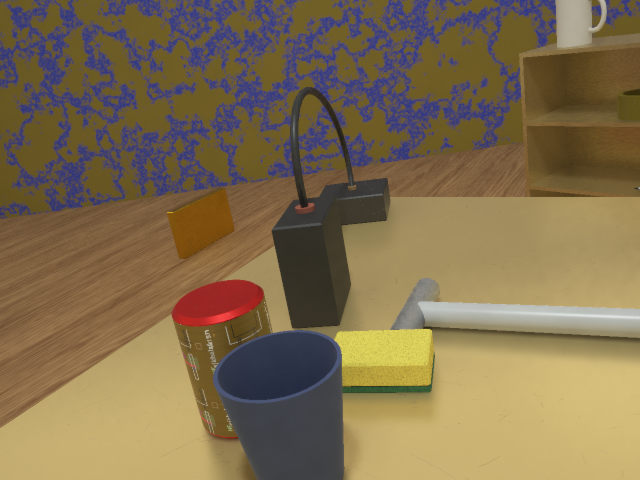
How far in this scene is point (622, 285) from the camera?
59.4 centimetres

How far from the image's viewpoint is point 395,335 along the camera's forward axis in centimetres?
52.1

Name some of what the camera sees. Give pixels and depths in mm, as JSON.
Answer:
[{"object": "sponge", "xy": [387, 361], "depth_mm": 484}]

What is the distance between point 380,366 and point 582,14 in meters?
1.059

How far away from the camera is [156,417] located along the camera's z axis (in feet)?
1.692

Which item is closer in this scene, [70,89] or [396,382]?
[396,382]

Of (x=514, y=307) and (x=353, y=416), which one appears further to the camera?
(x=514, y=307)

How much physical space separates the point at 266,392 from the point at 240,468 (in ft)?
0.204

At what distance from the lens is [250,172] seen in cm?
398.7

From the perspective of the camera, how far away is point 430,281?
621 mm

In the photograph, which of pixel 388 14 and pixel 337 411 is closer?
pixel 337 411

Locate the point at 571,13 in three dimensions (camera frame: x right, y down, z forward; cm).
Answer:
(52.6, -47.4, 122.3)

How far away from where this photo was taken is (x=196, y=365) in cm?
44.8

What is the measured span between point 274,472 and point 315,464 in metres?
0.027

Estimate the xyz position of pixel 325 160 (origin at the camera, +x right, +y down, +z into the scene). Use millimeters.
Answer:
(37, -532, 3913)

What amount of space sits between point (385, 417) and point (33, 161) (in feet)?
13.885

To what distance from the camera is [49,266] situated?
118.17 inches

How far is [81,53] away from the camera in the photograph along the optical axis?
3.803 metres
